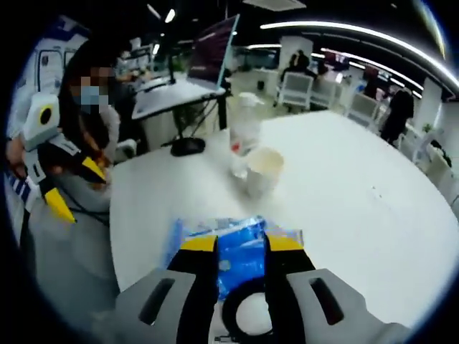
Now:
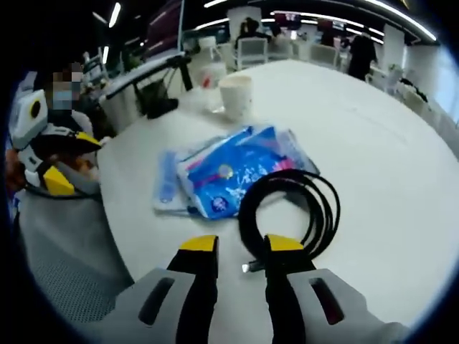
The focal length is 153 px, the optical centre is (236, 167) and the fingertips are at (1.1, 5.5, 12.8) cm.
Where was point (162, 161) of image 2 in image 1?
[171, 229]
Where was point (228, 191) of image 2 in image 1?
[222, 282]
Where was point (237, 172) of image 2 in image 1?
[235, 266]
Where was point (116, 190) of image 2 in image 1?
[123, 227]
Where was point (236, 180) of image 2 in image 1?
[232, 273]
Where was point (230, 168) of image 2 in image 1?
[230, 265]
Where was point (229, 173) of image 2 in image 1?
[228, 267]
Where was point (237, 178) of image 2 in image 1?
[234, 271]
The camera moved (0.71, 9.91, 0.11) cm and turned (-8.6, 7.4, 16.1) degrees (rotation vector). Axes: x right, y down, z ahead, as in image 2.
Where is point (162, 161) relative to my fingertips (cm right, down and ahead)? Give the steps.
Match in image 1: (171, 229)
Lens distortion: too large to triangulate
Estimated depth ≈ 20.2 cm
Right of the camera ≈ -10.7 cm
Down from the camera ≈ -0.9 cm
From the fingertips = (right, down, depth) - fingertips = (-10.7, -0.9, 20.2) - (1.1, 5.5, 12.8) = (-11.8, -6.4, 7.4) cm
Would closing now pinch that exact spot? no
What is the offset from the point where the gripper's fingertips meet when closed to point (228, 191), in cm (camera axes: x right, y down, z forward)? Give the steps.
Match in image 1: (222, 282)
Lens distortion: too large to triangulate
Estimated depth ≈ 17.0 cm
Right of the camera = (x - centre x) · depth / focal length = (228 - 236) · 17.0 / 153 = -0.9 cm
Down from the camera = (y - centre y) · depth / focal length = (191 - 167) · 17.0 / 153 = 2.7 cm
From the fingertips = (right, down, depth) - fingertips = (-0.9, 2.7, 17.0) - (1.1, 5.5, 12.8) = (-2.0, -2.8, 4.2) cm
Would closing now pinch that exact spot? no
